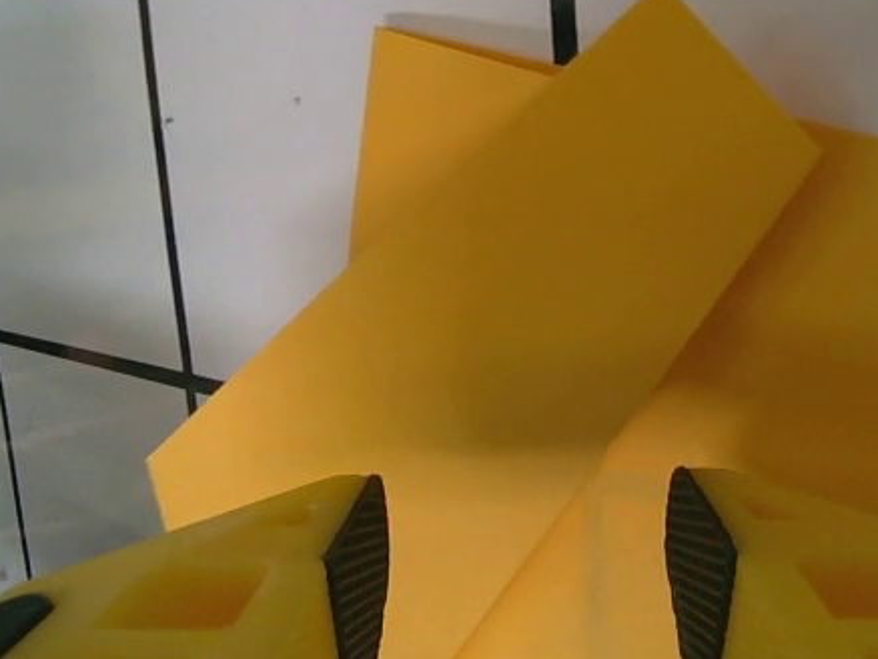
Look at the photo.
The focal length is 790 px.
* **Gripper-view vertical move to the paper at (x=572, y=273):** up
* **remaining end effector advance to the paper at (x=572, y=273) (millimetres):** 19
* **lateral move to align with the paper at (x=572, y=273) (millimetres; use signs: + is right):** +6
